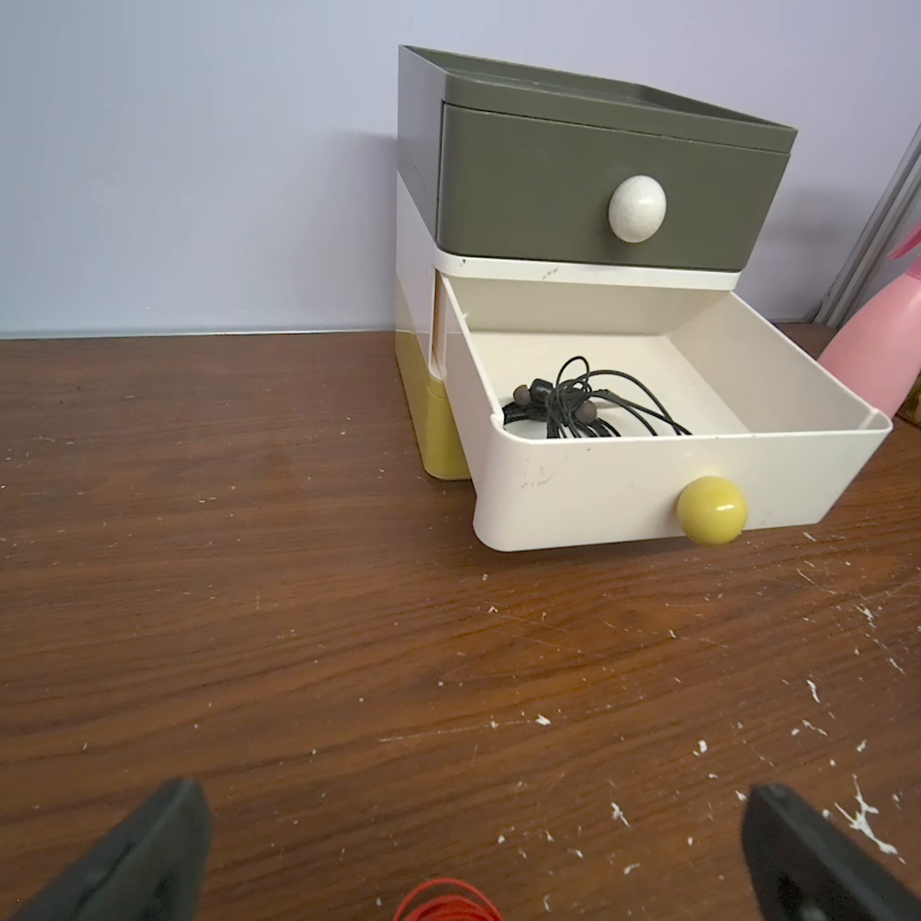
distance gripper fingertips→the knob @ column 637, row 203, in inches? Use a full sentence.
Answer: The separation between the fingertips and the knob @ column 637, row 203 measures 10.6 inches.
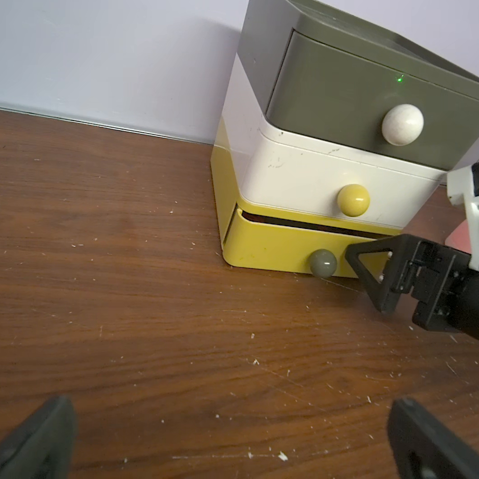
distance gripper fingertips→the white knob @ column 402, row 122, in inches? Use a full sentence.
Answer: The separation between the fingertips and the white knob @ column 402, row 122 measures 8.9 inches.
